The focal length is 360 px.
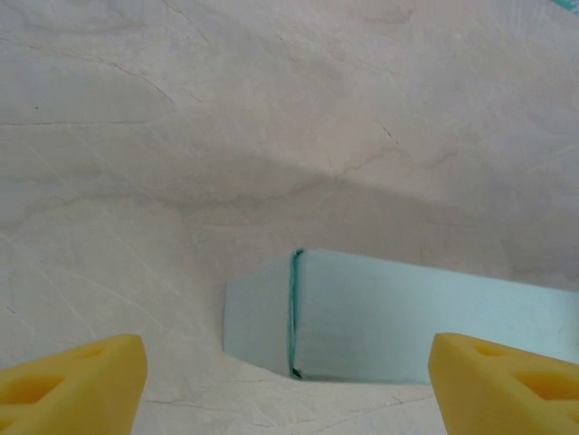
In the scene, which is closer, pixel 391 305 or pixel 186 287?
pixel 391 305

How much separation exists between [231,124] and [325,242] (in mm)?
99

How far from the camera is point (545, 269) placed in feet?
1.000

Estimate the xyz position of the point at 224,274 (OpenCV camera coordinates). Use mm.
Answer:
(-35, 32, 208)

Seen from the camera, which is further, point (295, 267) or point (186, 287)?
point (186, 287)

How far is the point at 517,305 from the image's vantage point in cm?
14.5

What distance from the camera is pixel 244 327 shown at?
0.165 meters

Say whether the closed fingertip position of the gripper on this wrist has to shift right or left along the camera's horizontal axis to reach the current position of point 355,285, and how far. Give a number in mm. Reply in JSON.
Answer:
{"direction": "right", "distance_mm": 23}

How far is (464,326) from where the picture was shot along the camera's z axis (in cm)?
13.3

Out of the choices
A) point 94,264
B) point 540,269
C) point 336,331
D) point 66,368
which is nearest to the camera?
point 66,368

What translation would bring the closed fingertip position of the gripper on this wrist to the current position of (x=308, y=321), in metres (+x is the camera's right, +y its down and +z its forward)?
(0.007, -0.003, 0.020)

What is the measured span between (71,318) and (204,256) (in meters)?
0.073

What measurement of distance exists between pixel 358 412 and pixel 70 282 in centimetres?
18.1

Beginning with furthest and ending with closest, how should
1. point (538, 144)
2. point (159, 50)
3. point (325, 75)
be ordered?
point (538, 144), point (325, 75), point (159, 50)

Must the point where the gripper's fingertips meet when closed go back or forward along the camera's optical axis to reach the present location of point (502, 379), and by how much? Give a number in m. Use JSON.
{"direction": "back", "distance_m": 0.027}

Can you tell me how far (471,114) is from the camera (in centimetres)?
32.1

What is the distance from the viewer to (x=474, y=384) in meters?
0.074

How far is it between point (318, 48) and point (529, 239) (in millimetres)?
243

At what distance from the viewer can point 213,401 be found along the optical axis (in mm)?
189

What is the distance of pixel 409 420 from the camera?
226 millimetres

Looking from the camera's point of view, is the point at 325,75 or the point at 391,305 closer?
the point at 391,305

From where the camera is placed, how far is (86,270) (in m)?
0.183

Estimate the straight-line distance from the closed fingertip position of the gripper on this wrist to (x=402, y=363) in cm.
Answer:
5.0

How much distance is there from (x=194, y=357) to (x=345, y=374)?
0.107 metres

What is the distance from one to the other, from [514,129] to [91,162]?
362mm

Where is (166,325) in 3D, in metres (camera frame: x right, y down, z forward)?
(-0.063, 0.057, 0.190)

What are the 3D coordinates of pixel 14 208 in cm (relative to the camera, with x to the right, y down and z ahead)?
(-13.7, -0.5, 17.8)
